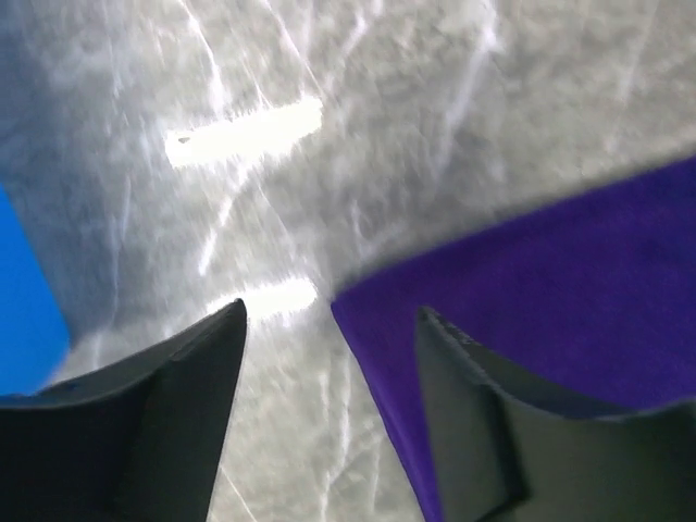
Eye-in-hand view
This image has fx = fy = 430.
Prompt: remaining TCP advance to the purple cloth @ (579, 288)?
[A] 0.05 m
[B] 0.09 m
Response: [A] 0.05 m

Prompt: In this wrist-cam shot, is the purple cloth @ (579, 288) on the left or the right side of the fingers?
[A] right
[B] left
Response: [A] right

